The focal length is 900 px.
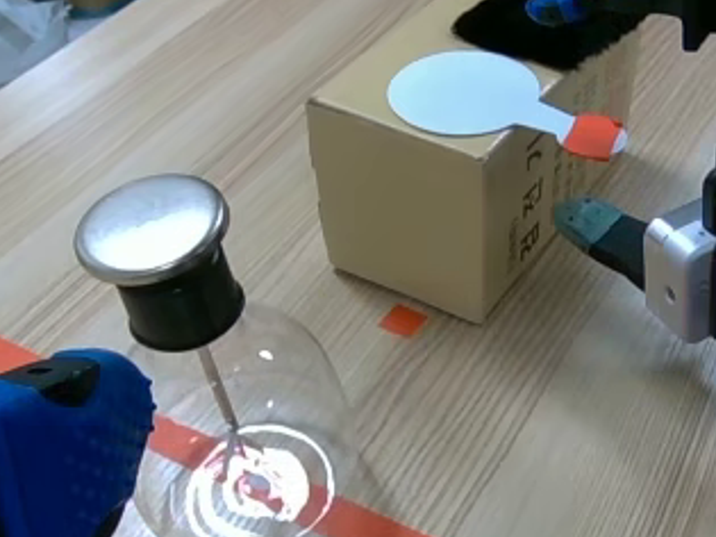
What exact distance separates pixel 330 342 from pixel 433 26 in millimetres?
169

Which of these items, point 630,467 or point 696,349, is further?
point 696,349

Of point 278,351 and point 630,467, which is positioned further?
point 630,467

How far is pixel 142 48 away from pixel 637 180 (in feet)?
1.262

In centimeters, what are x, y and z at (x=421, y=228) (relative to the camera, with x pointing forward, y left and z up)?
(43.1, -3.1, 1.8)

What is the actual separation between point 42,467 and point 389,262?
1.219 feet

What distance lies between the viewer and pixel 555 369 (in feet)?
1.394

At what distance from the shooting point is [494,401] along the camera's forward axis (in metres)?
0.415

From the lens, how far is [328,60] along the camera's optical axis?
660 millimetres

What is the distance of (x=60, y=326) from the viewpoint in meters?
0.482

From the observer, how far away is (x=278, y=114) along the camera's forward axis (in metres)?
0.613

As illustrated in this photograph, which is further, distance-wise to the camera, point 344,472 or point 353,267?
point 353,267

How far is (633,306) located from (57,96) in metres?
0.430

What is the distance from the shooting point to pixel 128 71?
67.4 cm

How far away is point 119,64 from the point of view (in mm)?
684

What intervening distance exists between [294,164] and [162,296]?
28.9 centimetres

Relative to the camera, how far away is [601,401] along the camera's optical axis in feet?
1.336

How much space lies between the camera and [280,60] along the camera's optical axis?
0.666 m

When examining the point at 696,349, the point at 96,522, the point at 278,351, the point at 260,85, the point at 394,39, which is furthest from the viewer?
the point at 260,85

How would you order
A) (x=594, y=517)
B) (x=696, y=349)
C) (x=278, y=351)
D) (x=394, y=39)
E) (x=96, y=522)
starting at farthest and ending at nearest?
1. (x=394, y=39)
2. (x=696, y=349)
3. (x=594, y=517)
4. (x=278, y=351)
5. (x=96, y=522)

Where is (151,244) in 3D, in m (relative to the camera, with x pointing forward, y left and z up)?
(0.286, 0.064, 0.007)

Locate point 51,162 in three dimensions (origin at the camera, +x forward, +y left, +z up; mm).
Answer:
(598, 195, 66)
